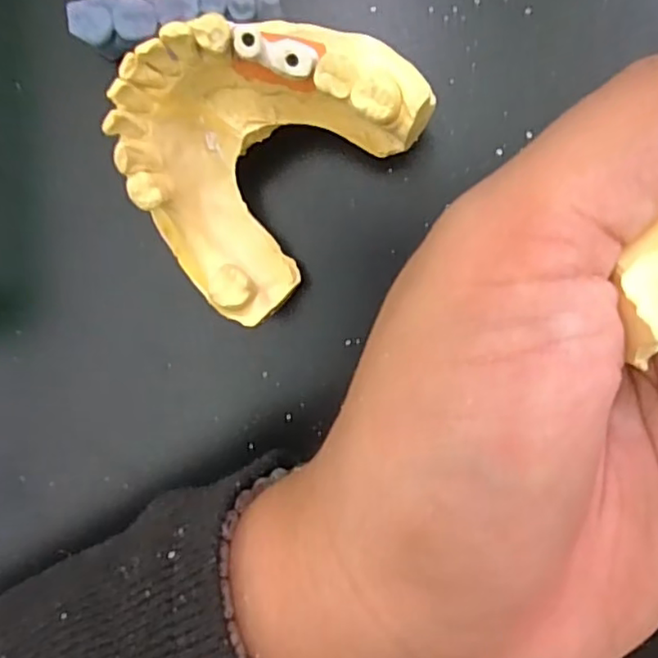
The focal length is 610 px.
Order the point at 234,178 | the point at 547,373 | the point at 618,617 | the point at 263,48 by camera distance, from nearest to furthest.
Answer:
the point at 547,373, the point at 618,617, the point at 263,48, the point at 234,178

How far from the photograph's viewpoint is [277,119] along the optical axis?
0.148 metres

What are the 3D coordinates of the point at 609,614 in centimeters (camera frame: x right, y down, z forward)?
(4.5, 4.6, 9.6)

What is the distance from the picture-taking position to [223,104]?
148mm

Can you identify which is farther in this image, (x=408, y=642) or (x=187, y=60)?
(x=187, y=60)

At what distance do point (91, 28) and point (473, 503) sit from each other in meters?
0.147

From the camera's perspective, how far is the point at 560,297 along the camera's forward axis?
76 mm

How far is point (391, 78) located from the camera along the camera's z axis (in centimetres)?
13.5

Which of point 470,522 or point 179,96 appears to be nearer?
point 470,522

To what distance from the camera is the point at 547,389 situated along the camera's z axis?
0.075m

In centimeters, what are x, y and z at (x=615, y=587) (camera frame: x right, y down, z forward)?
(4.6, 4.2, 9.6)

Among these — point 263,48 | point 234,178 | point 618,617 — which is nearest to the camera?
point 618,617

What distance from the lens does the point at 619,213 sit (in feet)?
0.257

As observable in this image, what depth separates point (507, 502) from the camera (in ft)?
0.254

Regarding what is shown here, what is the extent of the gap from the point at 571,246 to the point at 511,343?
1.5 centimetres

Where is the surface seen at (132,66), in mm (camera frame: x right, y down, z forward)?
(-41, -55, 130)

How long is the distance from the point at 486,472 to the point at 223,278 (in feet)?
0.303

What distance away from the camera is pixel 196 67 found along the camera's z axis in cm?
13.8

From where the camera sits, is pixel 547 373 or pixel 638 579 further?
pixel 638 579

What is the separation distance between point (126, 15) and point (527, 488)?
14.7 cm

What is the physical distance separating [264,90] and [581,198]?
0.306ft

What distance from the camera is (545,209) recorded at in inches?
3.00
